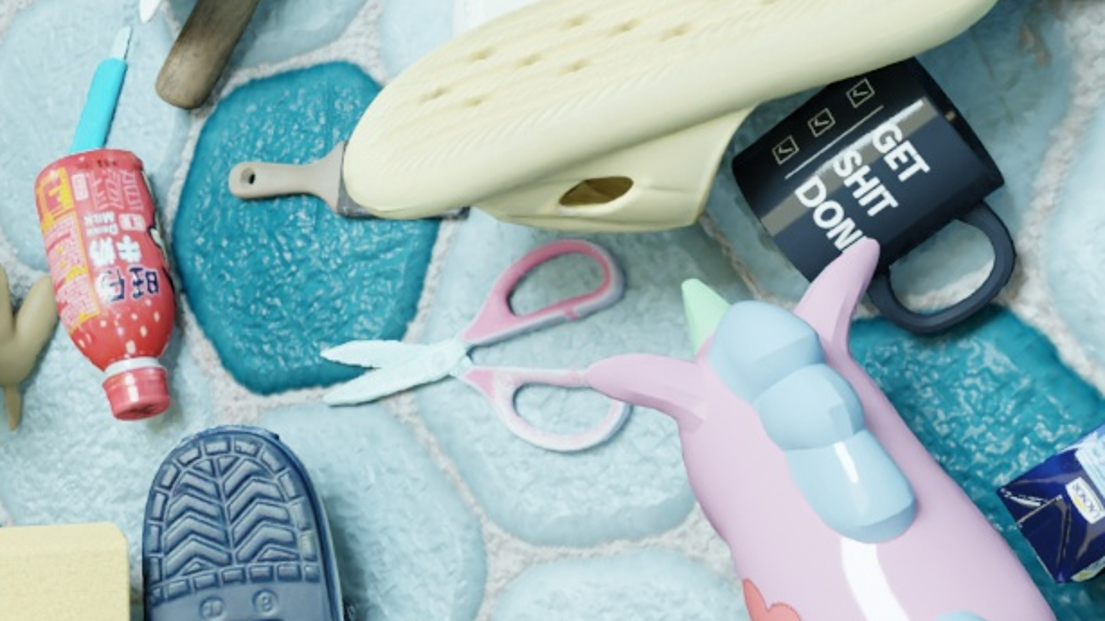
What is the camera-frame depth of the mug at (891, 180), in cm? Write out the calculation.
Edges: (807, 100), (973, 316)
Real span parallel to the image plane ≈ 10.6 cm
Apparent span = √((973 - 807)² + (316 - 100)²) = 272 px
Focal length ≈ 1650 px
Distance = focal length · real span / apparent span = 1650 · 10.6 / 272 = 64.3 cm
